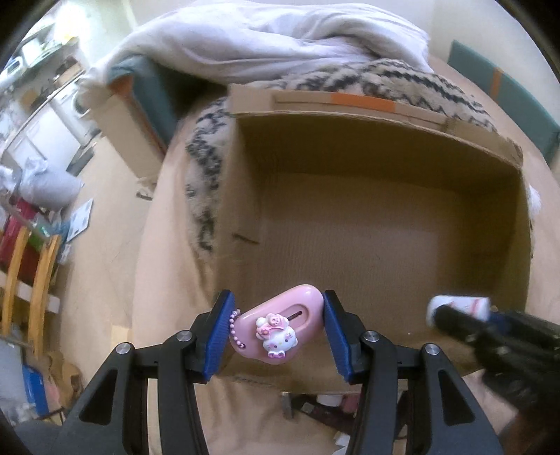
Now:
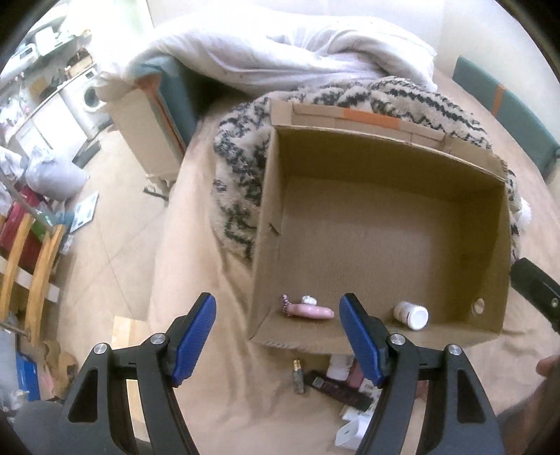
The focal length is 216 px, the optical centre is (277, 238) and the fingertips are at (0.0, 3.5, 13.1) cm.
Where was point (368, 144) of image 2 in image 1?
[354, 129]
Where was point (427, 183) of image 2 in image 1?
[432, 173]
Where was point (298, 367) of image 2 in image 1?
[285, 393]
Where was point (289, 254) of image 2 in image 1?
[271, 264]
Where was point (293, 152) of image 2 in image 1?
[265, 144]
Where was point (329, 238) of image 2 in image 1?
[318, 243]
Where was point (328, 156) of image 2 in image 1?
[307, 146]
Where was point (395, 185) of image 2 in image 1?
[393, 177]
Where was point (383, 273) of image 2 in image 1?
[382, 280]
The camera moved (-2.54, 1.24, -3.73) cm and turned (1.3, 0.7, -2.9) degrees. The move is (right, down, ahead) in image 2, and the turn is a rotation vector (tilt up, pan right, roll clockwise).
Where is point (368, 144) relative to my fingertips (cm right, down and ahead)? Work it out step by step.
Match in image 1: (354, 129)
Lens distortion: too large to triangulate
Depth ≈ 17.4 cm
Right of the camera ≈ 8.4 cm
Down from the camera ≈ -8.7 cm
From the fingertips = (right, down, depth) - fingertips = (8.4, -8.7, 17.4) - (0.0, 3.5, 13.1) = (8.4, -12.2, 4.3) cm
Between the fingers? no
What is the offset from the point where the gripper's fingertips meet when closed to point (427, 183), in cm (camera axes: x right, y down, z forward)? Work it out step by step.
Match in image 1: (432, 173)
Lens distortion: too large to triangulate
Depth ≈ 21.5 cm
Right of the camera ≈ 18.7 cm
Down from the camera ≈ -6.9 cm
From the fingertips = (right, down, depth) - fingertips = (18.7, -6.9, 21.5) - (0.0, 3.5, 13.1) = (18.7, -10.4, 8.4) cm
Between the fingers? no
